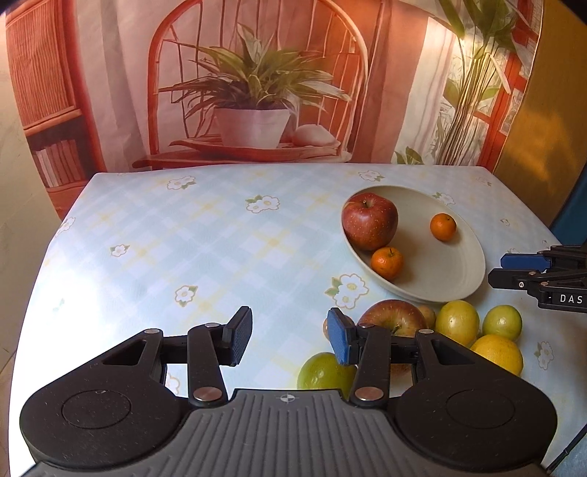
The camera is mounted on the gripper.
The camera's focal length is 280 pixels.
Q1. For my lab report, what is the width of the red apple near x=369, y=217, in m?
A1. 0.060 m

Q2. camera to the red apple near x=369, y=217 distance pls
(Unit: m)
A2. 0.267 m

